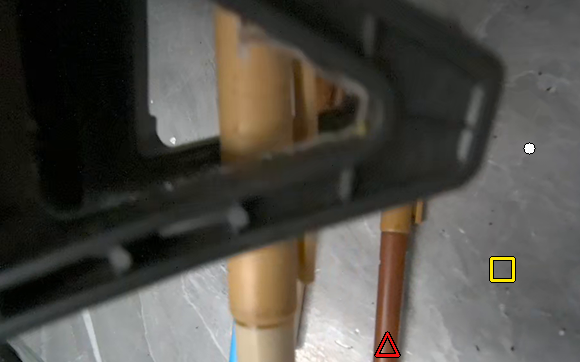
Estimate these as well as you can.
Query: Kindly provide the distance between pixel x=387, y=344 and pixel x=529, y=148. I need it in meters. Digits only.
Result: 0.091
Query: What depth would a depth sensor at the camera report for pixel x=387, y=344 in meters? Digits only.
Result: 0.180
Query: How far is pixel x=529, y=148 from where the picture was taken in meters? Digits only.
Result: 0.179
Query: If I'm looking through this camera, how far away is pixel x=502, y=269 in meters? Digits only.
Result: 0.175
